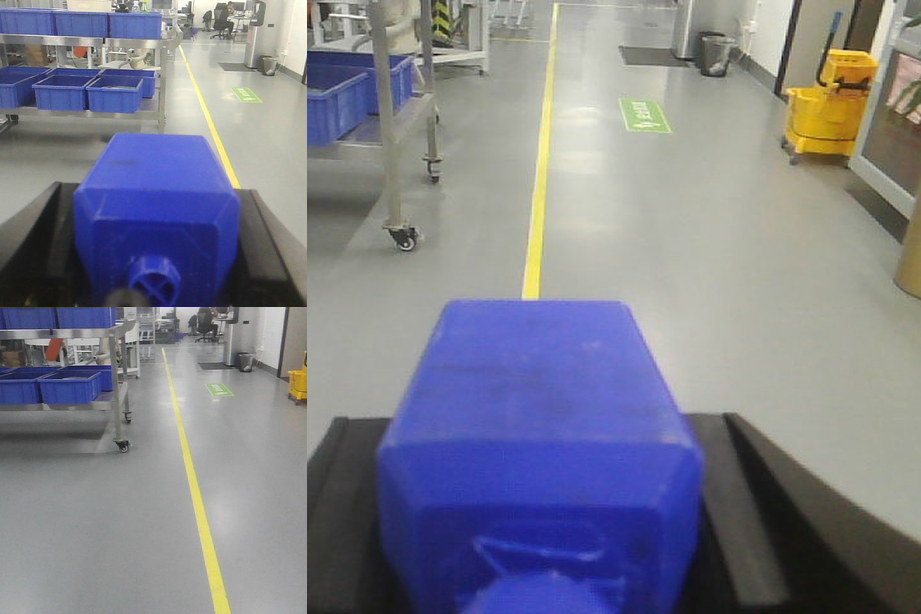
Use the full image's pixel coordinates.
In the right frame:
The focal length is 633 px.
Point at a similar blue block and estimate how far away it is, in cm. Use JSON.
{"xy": [536, 363], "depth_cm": 9.8}
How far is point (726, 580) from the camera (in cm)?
7.9
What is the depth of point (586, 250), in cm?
233.2
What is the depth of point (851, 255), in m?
2.359
